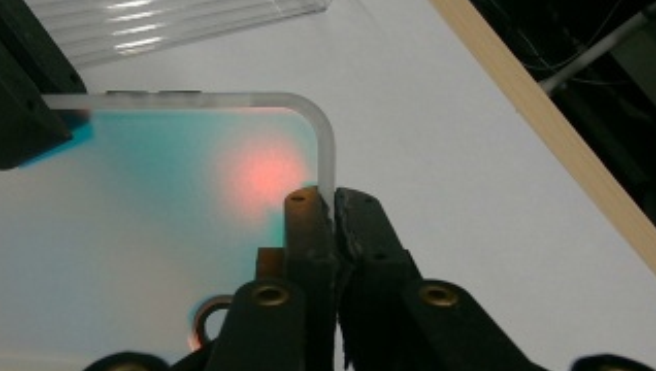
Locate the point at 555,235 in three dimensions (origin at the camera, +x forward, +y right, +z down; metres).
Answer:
(0.365, 0.177, 0.040)

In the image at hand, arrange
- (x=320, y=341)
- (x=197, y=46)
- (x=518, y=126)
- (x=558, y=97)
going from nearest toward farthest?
1. (x=320, y=341)
2. (x=197, y=46)
3. (x=518, y=126)
4. (x=558, y=97)

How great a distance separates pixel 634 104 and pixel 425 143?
1.978 m

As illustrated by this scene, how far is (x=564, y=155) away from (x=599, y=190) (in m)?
0.047

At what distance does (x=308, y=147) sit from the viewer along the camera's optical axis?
14.3 centimetres

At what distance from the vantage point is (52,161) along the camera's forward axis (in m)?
0.155

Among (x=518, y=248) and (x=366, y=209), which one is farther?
(x=518, y=248)

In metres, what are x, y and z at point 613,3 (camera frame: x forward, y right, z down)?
(1.626, 0.968, -0.621)

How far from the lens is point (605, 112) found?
181.0cm

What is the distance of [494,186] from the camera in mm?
360

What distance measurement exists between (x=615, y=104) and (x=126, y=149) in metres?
2.118

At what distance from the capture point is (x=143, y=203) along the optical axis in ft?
0.510

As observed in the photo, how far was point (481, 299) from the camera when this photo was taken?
11.98 inches

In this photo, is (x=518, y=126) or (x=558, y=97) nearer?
(x=518, y=126)

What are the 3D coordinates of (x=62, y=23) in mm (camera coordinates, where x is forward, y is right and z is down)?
(254, -157, -96)

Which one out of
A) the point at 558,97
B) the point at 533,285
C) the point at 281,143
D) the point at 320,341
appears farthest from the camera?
the point at 558,97

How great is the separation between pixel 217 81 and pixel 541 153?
286 mm

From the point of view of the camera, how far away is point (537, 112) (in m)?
0.462

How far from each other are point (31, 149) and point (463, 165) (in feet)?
0.970

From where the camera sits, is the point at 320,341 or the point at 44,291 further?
the point at 44,291

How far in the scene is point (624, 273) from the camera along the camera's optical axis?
0.381 meters

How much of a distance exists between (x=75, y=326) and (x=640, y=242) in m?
0.480

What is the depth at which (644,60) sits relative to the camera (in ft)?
4.707
